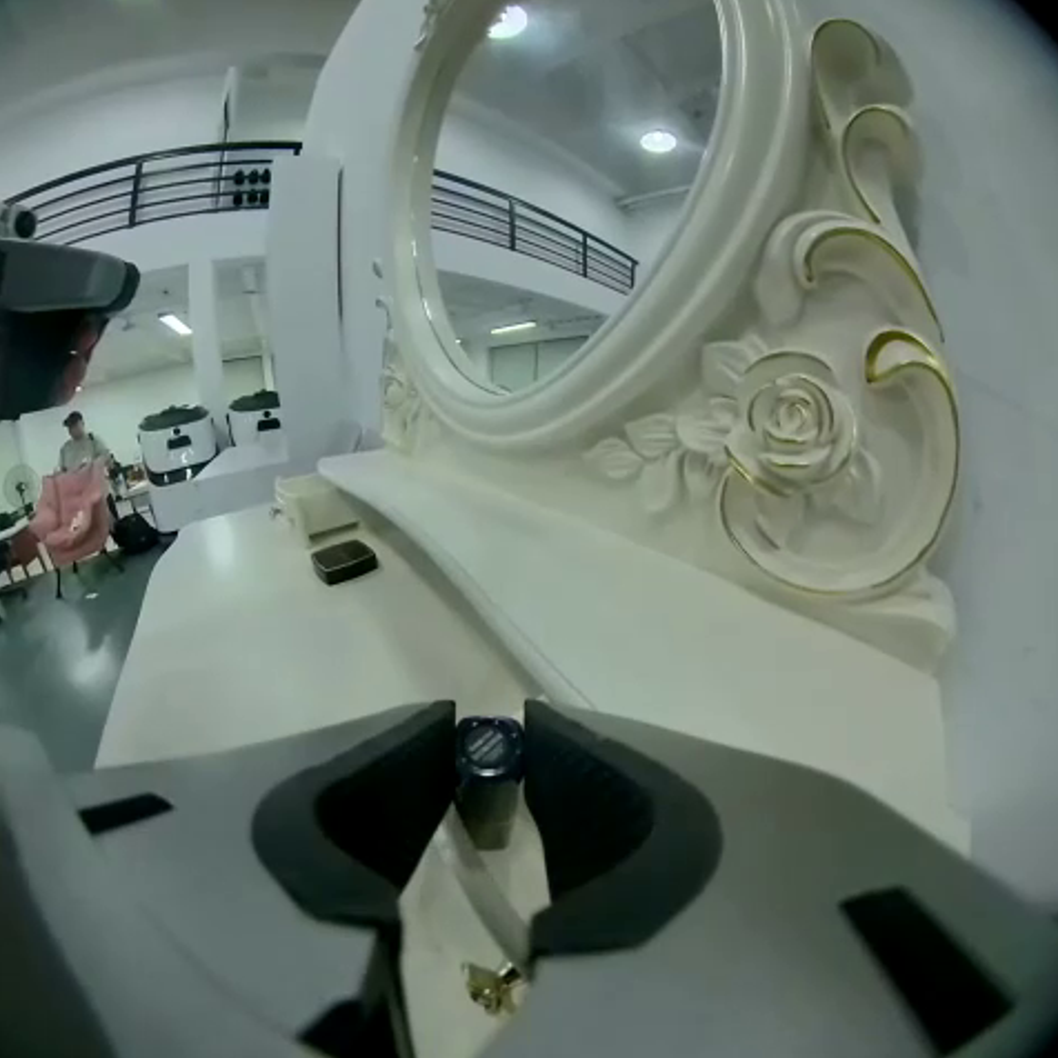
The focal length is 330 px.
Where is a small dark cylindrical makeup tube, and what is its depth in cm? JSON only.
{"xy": [487, 776], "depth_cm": 9.5}
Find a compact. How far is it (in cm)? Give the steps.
Location: (345, 563)
Opposite edges: (314, 571), (373, 551)
Apparent size = √((373 − 314)² + (571 − 551)²) = 62 px
Real size ≈ 7.1 cm
Depth = focal length × real size ÷ apparent size = 330 × 7.1 ÷ 62 = 37.8 cm
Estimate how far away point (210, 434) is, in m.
1.78
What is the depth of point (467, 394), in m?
0.34
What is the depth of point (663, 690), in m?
0.12
